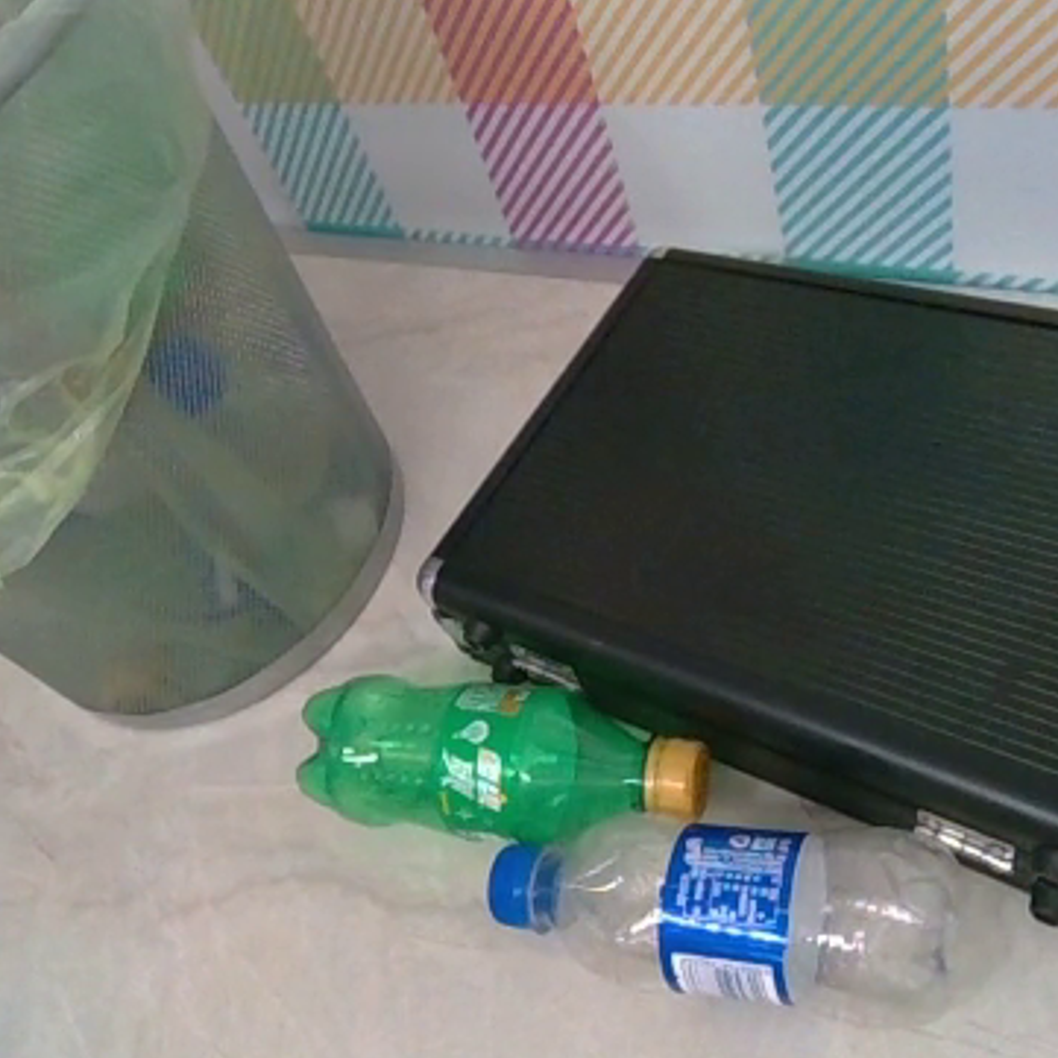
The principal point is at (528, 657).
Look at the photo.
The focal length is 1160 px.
Q1. With the camera at the origin and axes x right, y down, z forward, what are the coordinates of the blue Pocari Sweat label in cm?
A1. (6.3, 7.3, 36.4)

